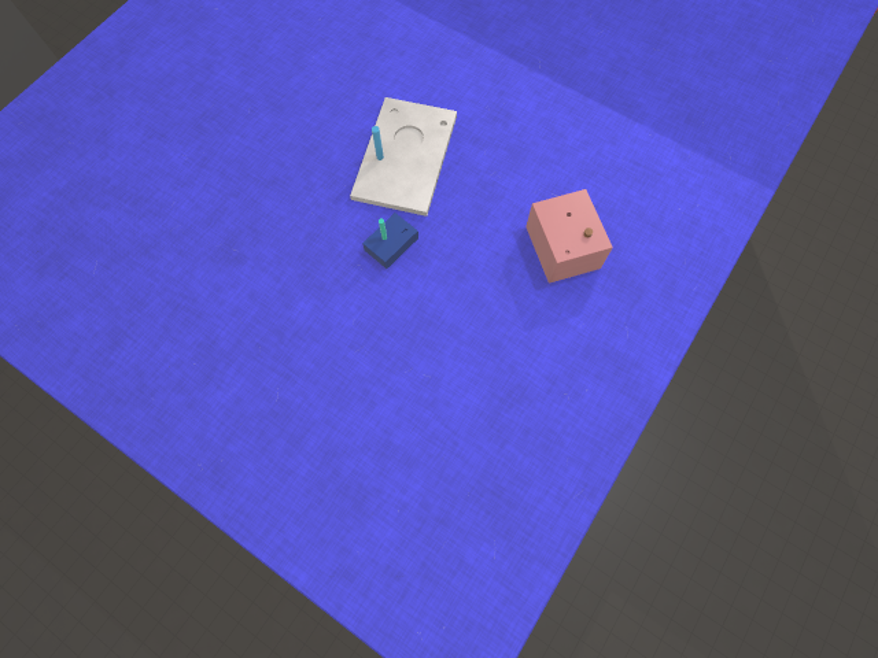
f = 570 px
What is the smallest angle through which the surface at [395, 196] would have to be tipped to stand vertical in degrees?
89
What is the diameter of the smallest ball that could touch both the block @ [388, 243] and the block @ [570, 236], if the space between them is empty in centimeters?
15.6
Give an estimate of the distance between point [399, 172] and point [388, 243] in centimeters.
12.7
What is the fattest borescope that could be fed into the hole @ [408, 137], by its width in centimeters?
4.5
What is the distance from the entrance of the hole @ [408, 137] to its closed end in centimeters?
0.6
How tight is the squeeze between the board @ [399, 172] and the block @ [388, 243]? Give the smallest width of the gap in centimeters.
1.8
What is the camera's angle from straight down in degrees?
20
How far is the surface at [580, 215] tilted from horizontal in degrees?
0
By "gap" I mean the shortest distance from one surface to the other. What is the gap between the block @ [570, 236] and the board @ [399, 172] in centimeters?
14.4
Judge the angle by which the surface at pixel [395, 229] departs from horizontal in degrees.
1
